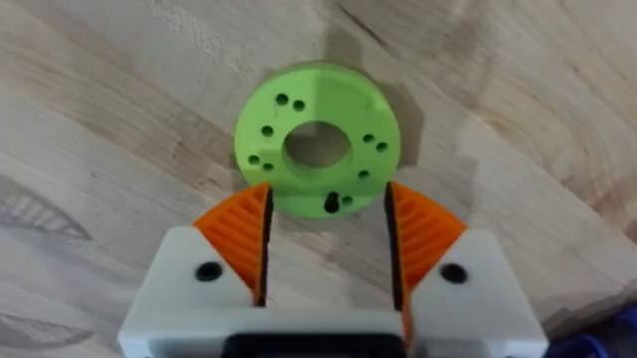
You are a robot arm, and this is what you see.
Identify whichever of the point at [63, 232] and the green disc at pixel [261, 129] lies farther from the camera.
point at [63, 232]
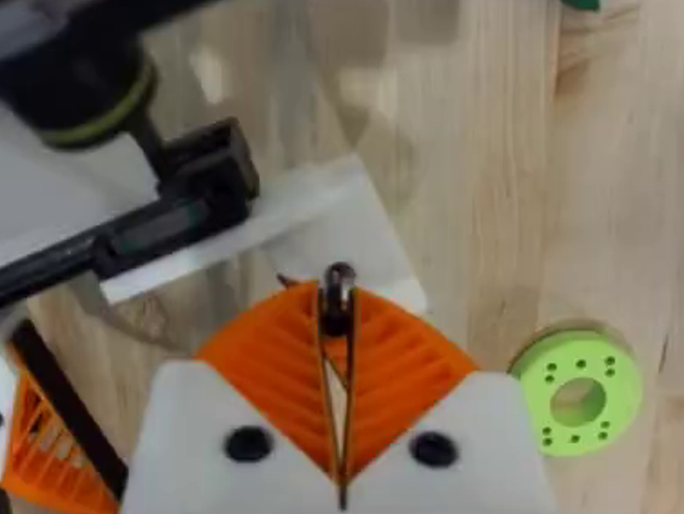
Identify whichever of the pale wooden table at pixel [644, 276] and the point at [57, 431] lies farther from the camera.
pale wooden table at pixel [644, 276]
